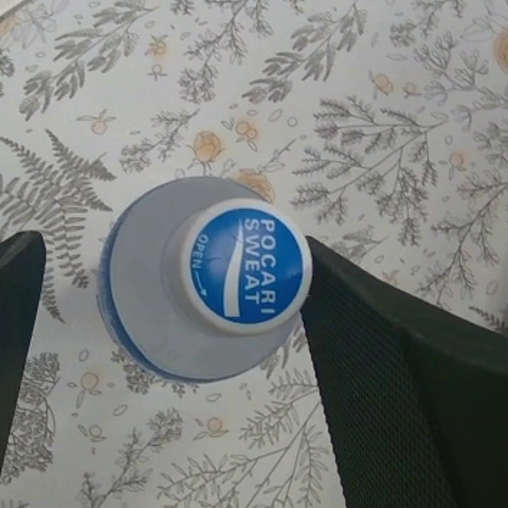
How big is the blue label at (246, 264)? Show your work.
Actual span ≈ 2.3 cm
Edges: (246, 209), (246, 323)
Span in the image = 323 - 209 = 114 px
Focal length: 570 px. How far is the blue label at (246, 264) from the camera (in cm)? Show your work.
Distance = focal length * actual span / span in the image = 570 * 2.3 / 114 = 11.5 cm
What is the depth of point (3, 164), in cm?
32.4
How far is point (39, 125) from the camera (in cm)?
33.2
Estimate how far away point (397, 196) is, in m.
0.35
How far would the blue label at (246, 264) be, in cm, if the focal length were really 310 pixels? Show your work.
Distance = focal length * actual span / span in the image = 310 * 2.3 / 114 = 6.3 cm
